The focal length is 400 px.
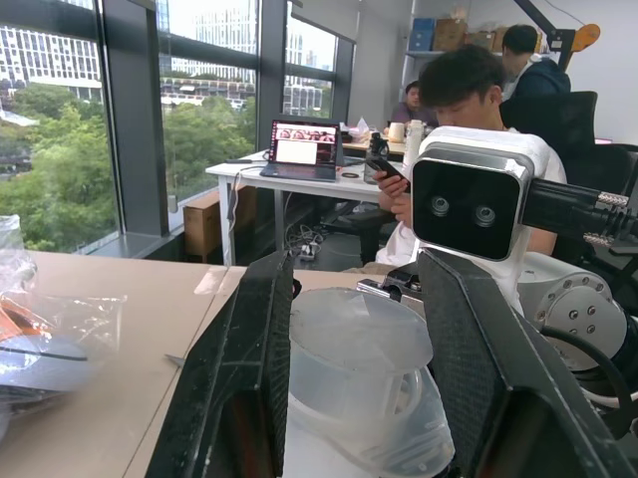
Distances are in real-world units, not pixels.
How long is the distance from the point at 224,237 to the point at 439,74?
104.0 cm

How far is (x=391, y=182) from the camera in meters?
0.964

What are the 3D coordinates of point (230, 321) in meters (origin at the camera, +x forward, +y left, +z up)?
(0.069, 0.016, -0.014)

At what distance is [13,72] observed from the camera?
1068 mm

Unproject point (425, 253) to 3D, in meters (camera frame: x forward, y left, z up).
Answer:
(0.121, -0.032, -0.004)

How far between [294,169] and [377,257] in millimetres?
680

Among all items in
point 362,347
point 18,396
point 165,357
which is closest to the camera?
point 362,347

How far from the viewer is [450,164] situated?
0.145m

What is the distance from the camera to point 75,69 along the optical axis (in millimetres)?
1232

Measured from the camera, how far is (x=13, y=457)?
0.288m

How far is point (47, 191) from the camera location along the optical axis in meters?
1.210

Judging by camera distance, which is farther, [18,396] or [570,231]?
[18,396]

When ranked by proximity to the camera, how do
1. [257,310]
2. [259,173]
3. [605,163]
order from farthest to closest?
[259,173] → [605,163] → [257,310]

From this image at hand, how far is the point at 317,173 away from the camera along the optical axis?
1.574 metres

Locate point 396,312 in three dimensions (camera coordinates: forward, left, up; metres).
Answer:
(0.156, -0.030, -0.029)

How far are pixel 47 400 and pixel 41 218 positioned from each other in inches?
42.93

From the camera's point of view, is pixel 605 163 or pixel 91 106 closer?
pixel 605 163

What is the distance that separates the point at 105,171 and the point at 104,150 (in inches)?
2.94

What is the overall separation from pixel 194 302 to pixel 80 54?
1.149m

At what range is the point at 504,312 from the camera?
0.069 m

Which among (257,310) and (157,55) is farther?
(157,55)

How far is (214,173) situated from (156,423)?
1279 millimetres

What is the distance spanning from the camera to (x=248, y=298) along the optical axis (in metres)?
0.074
